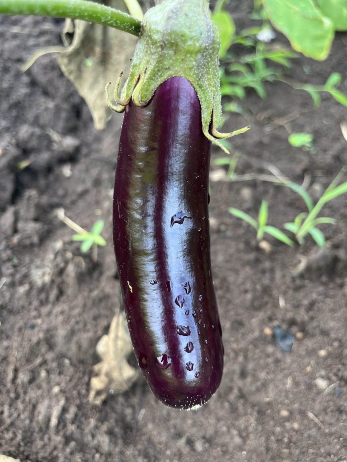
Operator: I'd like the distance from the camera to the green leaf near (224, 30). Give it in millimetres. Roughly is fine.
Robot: Roughly 465 millimetres.
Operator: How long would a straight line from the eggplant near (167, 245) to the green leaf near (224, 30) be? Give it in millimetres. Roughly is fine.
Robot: Just about 233 millimetres.
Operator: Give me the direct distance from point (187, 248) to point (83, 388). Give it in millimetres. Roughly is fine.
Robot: Looks like 139 millimetres.
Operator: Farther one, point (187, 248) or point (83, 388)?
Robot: It's point (83, 388).
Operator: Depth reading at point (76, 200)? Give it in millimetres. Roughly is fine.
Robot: It's roughly 500 millimetres from the lens.
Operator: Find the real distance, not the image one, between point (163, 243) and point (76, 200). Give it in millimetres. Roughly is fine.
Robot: I'd say 215 millimetres.
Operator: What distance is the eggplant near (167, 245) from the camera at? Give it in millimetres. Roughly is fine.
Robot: Roughly 301 millimetres from the viewpoint.
